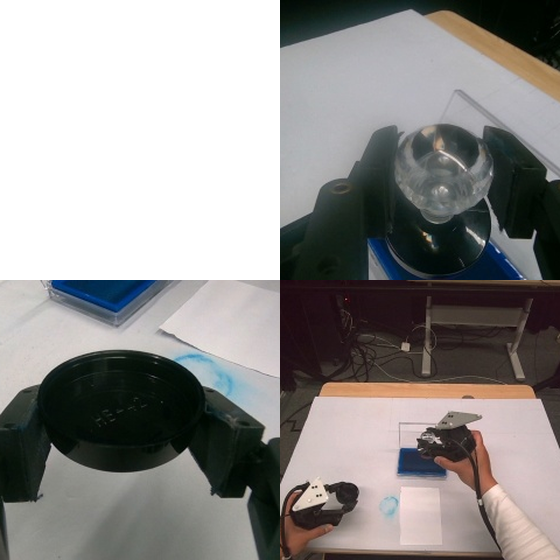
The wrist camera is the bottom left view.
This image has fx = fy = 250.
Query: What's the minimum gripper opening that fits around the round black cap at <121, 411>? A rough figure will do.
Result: About 6 centimeters.
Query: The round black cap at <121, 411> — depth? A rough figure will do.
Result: About 10 centimeters.
